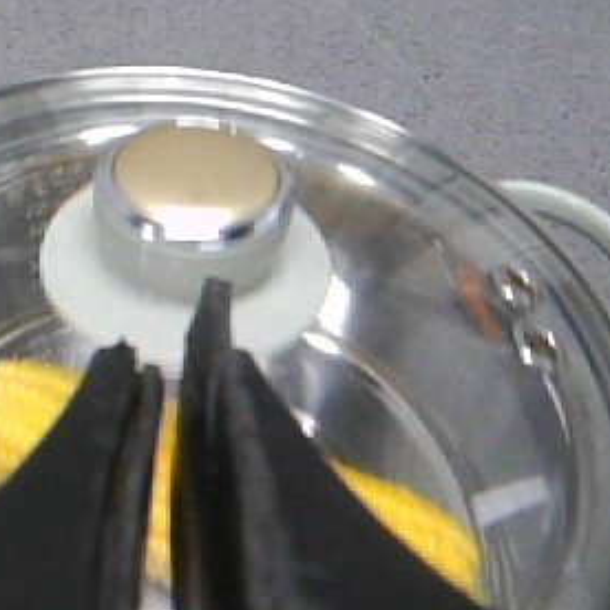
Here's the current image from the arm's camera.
How wide does the lid knob measure?
(A) 42 mm
(B) 24 mm
A
Looking at this photo, what's the depth of the lid knob?
(A) 882 mm
(B) 1710 mm
(C) 235 mm
(D) 455 mm
C
